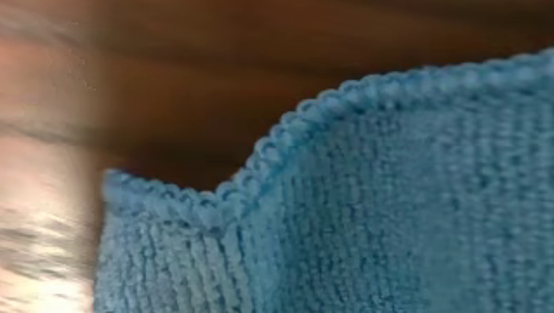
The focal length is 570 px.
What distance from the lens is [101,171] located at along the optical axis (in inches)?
3.15

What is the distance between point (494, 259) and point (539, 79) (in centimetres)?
2.5

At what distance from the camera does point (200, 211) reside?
7.6 centimetres

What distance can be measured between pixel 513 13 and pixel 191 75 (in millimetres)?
44

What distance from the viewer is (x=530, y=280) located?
0.08 metres

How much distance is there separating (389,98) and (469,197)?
18 mm

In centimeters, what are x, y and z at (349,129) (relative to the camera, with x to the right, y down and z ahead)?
(1.0, -0.4, 7.6)

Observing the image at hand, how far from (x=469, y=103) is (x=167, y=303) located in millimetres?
50

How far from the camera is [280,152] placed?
0.07 meters

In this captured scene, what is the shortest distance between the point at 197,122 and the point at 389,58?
28mm

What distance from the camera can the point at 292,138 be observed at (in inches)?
2.96

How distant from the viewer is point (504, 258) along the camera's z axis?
0.08 meters

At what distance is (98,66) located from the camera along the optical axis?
7.6 cm

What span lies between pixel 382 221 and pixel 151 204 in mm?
32

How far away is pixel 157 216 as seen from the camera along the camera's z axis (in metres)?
0.08

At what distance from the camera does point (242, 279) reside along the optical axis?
0.257 ft

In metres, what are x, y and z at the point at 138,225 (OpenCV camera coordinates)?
(-0.019, 0.010, 0.078)

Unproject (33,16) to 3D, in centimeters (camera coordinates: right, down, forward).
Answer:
(-3.2, -1.8, 7.4)
